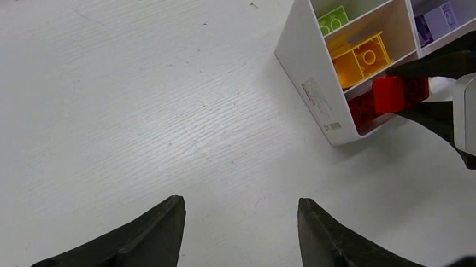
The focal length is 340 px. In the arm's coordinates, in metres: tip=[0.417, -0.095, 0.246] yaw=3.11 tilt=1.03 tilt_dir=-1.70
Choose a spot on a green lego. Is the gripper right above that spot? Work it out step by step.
Green lego: at (337, 19)
Going straight down, the gripper lands at: (216, 211)
Error right in the image ≈ 0.127 m
Error up in the image ≈ 0.209 m
Image right, in the arm's axes = (cos(yaw), sin(yaw)) = (cos(3.11), sin(3.11)) = (-1.000, 0.032)
Image up, in the arm's axes = (-sin(yaw), cos(yaw)) = (-0.032, -1.000)
Move = error right × image right + error up × image up = 0.127 × (-1.000, 0.032) + 0.209 × (-0.032, -1.000) = (-0.134, -0.205) m
Goal = tip + move = (0.417, -0.095) + (-0.134, -0.205) = (0.283, -0.300) m
Length of the move = √((-0.134)² + (-0.205)²) = 0.245 m
Lined up (within 0.02 m)? 0.245 ≥ 0.02, so no
